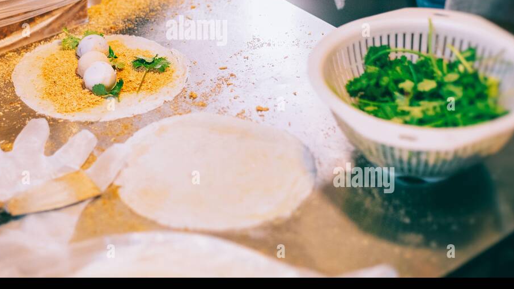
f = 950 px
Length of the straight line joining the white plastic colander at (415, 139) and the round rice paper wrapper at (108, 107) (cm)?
40.5
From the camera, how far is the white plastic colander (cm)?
100.0
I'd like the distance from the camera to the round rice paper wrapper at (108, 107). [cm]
121.7
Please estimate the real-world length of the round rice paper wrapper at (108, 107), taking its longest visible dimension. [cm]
22.4
